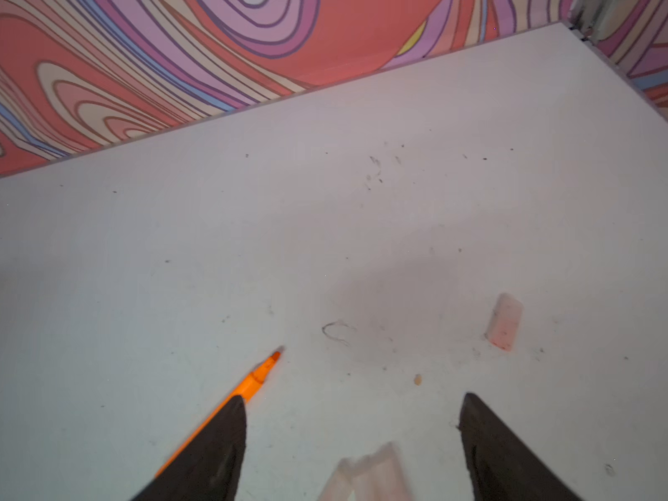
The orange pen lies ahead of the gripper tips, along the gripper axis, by 10 centimetres.
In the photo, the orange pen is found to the left of the gripper.
